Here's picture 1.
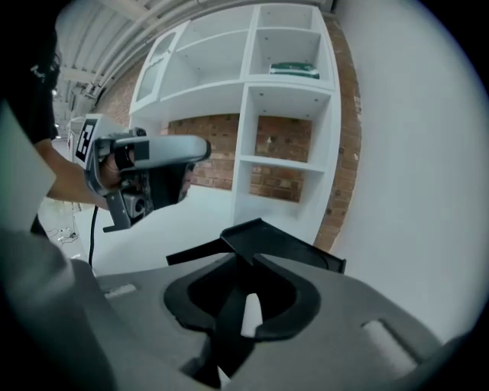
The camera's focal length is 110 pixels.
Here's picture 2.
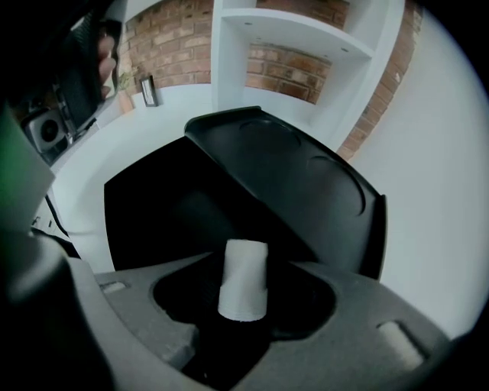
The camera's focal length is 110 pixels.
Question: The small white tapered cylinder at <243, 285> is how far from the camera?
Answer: 0.075 metres

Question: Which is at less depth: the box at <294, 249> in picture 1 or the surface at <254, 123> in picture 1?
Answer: The box at <294, 249> in picture 1

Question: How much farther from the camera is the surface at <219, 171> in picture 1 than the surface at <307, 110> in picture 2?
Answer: 0.396 metres

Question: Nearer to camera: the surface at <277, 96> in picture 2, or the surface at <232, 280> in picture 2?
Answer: The surface at <232, 280> in picture 2

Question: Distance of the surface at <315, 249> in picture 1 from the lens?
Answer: 0.228 metres

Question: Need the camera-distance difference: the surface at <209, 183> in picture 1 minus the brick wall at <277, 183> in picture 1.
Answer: 0.119 metres

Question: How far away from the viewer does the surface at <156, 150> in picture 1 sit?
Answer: 0.092 metres

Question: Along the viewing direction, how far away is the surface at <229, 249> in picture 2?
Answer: 0.092 metres

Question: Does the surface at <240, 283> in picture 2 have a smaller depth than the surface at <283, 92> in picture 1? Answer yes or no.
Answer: Yes

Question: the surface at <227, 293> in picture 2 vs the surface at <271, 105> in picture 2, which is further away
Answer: The surface at <271, 105> in picture 2

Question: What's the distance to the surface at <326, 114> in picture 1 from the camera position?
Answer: 0.282 metres

